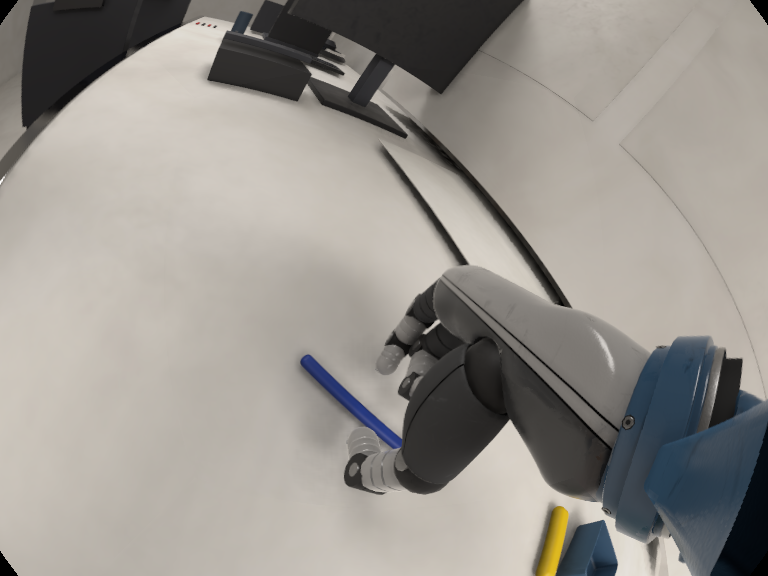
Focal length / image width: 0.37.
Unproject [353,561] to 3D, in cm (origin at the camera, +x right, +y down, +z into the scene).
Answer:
(-2.3, 20.7, 14.0)

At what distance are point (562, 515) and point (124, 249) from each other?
60.4 cm

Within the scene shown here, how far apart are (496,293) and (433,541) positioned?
0.776 ft

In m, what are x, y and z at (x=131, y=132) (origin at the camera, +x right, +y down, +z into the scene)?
(-0.369, -0.227, 0.245)

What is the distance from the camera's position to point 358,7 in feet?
1.72

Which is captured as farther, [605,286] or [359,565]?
[605,286]

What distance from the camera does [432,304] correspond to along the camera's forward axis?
192 mm

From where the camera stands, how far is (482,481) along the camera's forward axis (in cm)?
24.8

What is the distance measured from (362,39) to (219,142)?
2.107 ft

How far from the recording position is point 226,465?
145 mm

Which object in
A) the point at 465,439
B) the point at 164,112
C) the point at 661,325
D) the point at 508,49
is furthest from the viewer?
the point at 508,49

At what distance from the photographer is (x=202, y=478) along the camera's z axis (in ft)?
0.42

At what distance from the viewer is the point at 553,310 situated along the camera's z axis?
84 millimetres

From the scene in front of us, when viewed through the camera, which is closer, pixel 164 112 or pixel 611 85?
pixel 164 112

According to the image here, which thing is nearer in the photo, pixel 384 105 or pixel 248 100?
pixel 248 100

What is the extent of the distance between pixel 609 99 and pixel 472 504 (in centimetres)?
95.1

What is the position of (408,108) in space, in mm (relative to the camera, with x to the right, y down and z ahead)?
(106, -780, 1045)

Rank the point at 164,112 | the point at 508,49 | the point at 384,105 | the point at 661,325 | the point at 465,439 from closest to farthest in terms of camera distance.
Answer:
the point at 465,439, the point at 164,112, the point at 661,325, the point at 508,49, the point at 384,105

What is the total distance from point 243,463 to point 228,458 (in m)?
0.01

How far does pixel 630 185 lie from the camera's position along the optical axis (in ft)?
1.58

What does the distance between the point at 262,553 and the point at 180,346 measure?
0.16m

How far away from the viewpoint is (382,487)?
0.13m

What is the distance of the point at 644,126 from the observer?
1.355 feet
